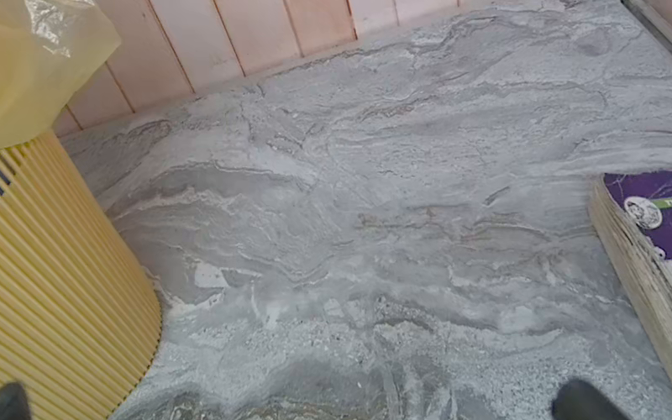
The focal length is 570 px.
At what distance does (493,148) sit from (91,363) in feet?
1.101

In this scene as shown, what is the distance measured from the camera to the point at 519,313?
40.0cm

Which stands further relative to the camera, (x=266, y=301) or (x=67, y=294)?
(x=266, y=301)

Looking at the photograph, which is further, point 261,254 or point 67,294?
point 261,254

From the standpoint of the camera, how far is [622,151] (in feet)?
1.470

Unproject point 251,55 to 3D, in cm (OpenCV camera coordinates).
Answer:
(-9.9, -16.8, 62.3)

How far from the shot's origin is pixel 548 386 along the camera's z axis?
14.69 inches

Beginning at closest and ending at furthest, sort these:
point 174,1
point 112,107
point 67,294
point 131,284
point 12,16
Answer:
point 12,16
point 67,294
point 131,284
point 174,1
point 112,107

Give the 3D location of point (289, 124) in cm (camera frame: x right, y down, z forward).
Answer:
(-4.9, -8.1, 54.8)

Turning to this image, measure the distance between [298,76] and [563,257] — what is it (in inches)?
12.06

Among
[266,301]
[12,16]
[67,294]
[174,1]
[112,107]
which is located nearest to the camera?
[12,16]

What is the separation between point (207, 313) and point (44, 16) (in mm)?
254

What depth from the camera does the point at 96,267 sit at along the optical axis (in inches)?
14.28

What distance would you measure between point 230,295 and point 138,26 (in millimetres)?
301

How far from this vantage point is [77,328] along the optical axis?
36.0cm

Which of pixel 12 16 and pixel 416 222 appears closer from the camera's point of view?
pixel 12 16

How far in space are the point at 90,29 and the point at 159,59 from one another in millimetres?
332

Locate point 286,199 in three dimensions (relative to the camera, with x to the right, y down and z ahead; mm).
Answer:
(-46, -12, 498)

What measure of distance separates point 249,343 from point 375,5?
1.186ft

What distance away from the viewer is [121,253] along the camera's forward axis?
40.3cm

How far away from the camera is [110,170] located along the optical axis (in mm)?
573

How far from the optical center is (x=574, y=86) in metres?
0.492

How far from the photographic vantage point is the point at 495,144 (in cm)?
48.0
